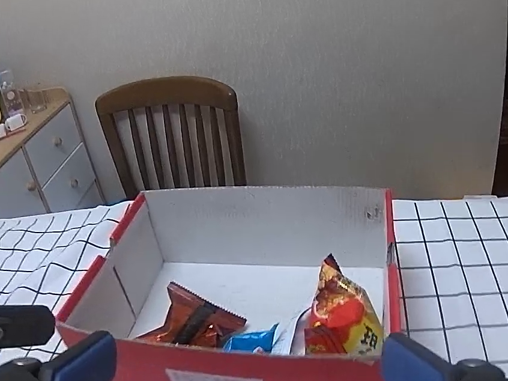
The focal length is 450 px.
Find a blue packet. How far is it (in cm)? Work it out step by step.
Pixel: (259, 339)
Opposite edges: (230, 337), (273, 339)
Size in pixels = √((273 - 230)² + (339 - 337)²) = 43 px
Physical size ≈ 3.8 cm
Depth = focal length · physical size / size in pixels = 450 · 3.8 / 43 = 39.8 cm
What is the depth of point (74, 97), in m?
1.214
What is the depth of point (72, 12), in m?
1.056
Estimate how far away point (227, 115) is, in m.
1.086
